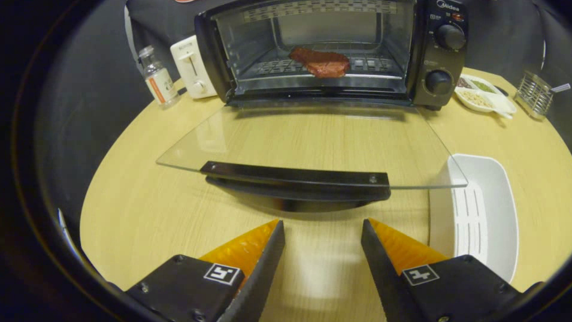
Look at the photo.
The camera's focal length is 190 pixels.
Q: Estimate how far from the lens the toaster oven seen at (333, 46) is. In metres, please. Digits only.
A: 0.334
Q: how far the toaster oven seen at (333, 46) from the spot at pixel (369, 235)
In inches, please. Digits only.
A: 16.0
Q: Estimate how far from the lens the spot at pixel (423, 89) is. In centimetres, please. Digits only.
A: 17.5
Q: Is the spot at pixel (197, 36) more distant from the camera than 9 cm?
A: yes
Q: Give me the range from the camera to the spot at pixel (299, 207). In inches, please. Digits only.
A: 5.1
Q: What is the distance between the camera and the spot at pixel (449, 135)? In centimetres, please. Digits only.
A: 17.5
